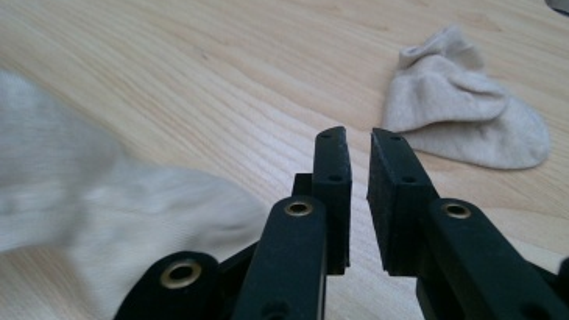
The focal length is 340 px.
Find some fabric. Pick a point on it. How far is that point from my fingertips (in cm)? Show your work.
Where the fingertips would meet: at (356, 164), depth ≈ 11.2 cm
Fabric: at (462, 120), depth ≈ 19.1 cm
Forward = object depth - fingertip depth = 19.1 - 11.2 = 7.9 cm
Right of the fingertips ≈ 6.6 cm
Down from the fingertips ≈ -2.0 cm
Distance = √(forward² + right² + down²) = √(7.9² + 6.6² + (-2.0)²) = 10.5 cm
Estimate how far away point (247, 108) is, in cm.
21.6
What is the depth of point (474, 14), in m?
0.303
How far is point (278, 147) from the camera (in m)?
0.198
